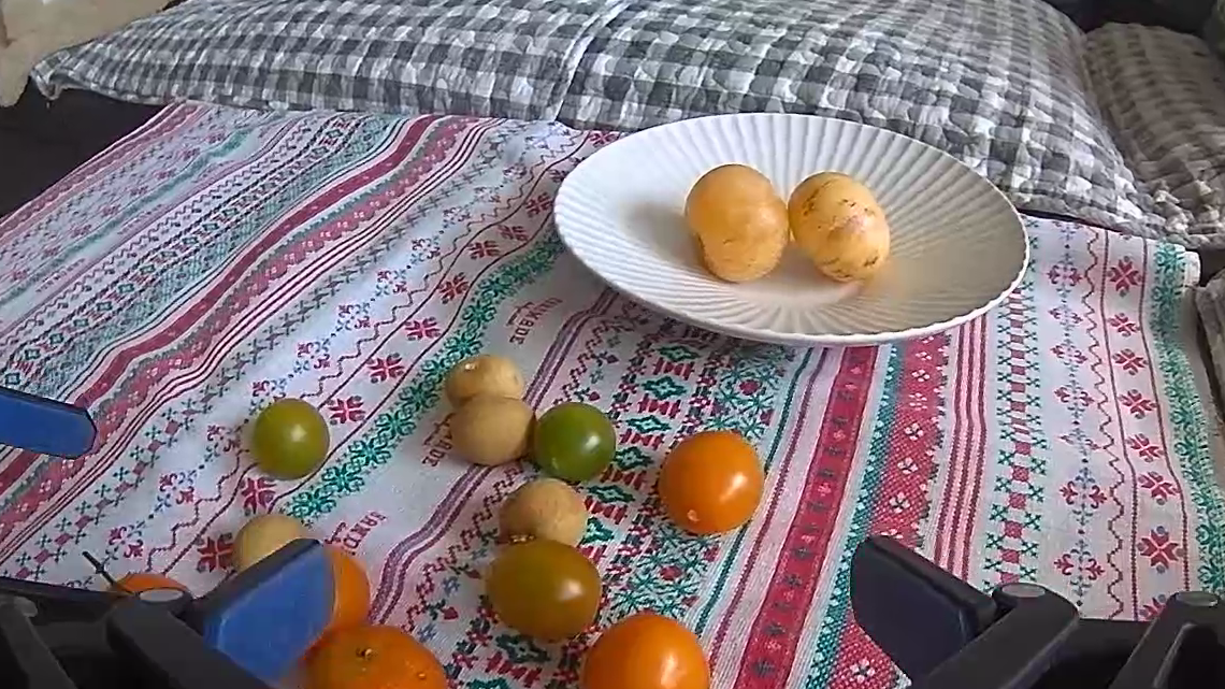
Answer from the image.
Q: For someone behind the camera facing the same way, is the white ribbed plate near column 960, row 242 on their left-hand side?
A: no
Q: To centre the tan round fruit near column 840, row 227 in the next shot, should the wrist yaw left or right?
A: right
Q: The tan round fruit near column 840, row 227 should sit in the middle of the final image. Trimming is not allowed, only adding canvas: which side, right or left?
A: right
